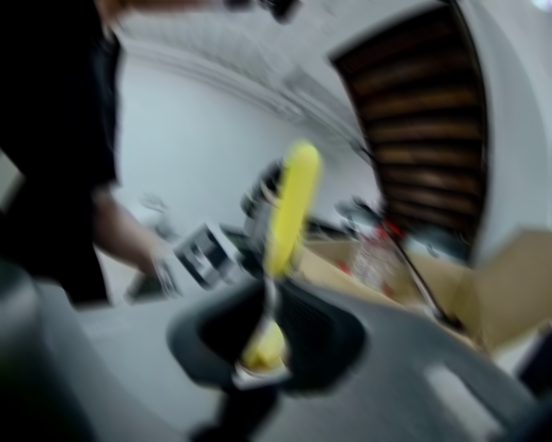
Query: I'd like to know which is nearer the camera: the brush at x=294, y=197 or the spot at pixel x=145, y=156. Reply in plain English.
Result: The brush at x=294, y=197 is closer to the camera.
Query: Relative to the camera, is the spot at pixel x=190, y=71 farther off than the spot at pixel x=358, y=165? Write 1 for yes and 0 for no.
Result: 0
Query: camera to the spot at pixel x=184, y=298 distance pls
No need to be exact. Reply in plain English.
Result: That's 3 inches.
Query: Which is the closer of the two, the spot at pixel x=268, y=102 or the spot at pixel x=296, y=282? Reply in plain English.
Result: The spot at pixel x=296, y=282.
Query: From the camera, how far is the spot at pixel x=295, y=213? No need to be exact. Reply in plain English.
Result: 4 inches, roughly.
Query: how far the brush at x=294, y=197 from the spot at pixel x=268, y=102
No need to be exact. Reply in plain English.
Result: Approximately 105 inches.
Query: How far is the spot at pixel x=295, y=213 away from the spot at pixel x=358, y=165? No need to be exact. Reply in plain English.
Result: I get 152 inches.
